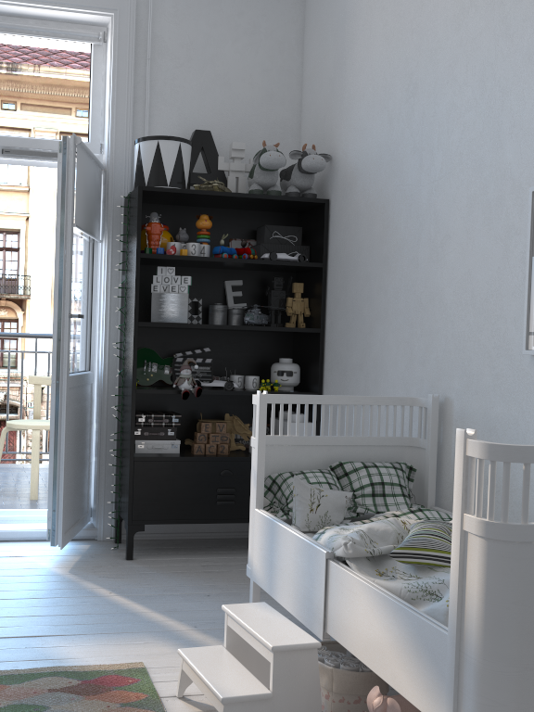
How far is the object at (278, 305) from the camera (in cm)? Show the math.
Edge pixels: (276, 277), (276, 326)
True size ≈ 24.3 cm
Size in pixels = 326 - 277 = 49 px
Focal length ≈ 820 px
Distance = focal length · true size / size in pixels = 820 · 24.3 / 49 = 406.7 cm
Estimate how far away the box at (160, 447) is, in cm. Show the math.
Edge pixels: (135, 446), (180, 446)
True size ≈ 21.1 cm
Size in pixels = 180 - 135 = 45 px
Distance = focal length · true size / size in pixels = 820 · 21.1 / 45 = 384.5 cm
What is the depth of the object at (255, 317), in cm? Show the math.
Edge pixels: (226, 315), (284, 316)
True size ≈ 27.7 cm
Size in pixels = √((284 - 226)² + (316 - 315)²) = 58 px
Distance = focal length · true size / size in pixels = 820 · 27.7 / 58 = 391.6 cm
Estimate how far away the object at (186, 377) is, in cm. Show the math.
Edge pixels: (183, 363), (199, 397)
True size ≈ 17.2 cm
Size in pixels = √((199 - 183)² + (397 - 363)²) = 38 px
Distance = focal length · true size / size in pixels = 820 · 17.2 / 38 = 371.2 cm
